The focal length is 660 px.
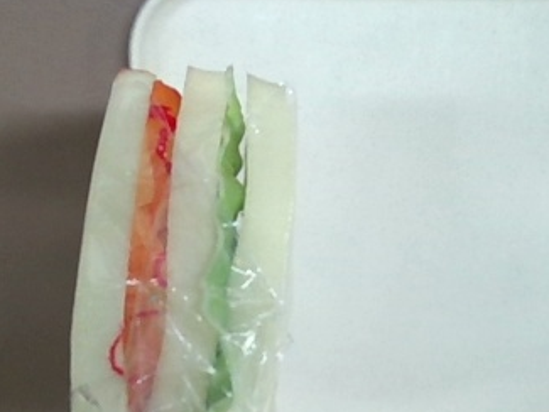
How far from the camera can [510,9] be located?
0.32m

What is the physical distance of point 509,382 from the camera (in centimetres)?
36.1

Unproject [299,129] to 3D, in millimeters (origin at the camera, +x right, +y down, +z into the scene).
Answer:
(12, -35, 313)

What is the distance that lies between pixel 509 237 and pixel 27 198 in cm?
23.9

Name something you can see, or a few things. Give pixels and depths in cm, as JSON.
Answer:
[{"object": "plastic-wrapped triangular sandwich", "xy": [183, 311], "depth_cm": 13.0}, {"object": "smooth matt plastic tray", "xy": [524, 223], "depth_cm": 34.0}]

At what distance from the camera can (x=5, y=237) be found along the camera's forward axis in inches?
11.99

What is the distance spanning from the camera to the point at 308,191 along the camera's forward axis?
32.0 cm

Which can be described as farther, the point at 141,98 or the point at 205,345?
the point at 141,98

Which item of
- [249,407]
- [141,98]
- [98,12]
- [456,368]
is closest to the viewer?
[249,407]

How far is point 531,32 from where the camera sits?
1.049 ft

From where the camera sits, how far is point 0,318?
0.31 meters

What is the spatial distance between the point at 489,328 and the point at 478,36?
15.0 cm

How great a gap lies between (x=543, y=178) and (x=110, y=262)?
0.869ft

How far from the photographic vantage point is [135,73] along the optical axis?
16.0cm

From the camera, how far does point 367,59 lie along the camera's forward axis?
311 millimetres

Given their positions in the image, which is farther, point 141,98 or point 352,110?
point 352,110

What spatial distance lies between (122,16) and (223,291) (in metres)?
0.20

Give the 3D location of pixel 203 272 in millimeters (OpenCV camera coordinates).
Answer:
(-15, 14, 133)
